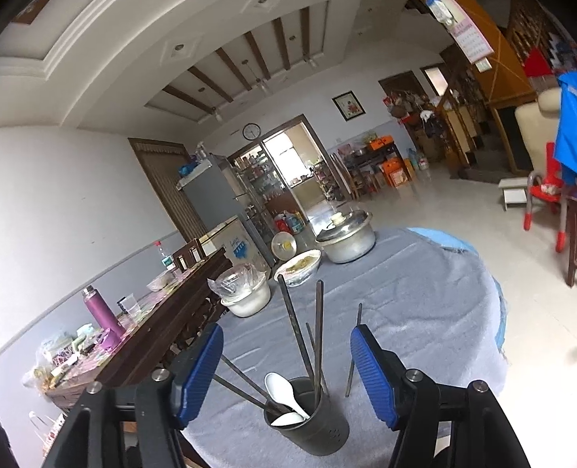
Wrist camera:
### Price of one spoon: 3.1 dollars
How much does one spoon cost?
One spoon costs 3.1 dollars.

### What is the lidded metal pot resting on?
The table with the grey cover

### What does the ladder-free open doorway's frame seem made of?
Wood

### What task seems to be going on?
Handling chopsticks and a spoon in a holder

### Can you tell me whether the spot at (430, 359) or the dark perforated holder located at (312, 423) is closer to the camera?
the dark perforated holder located at (312, 423)

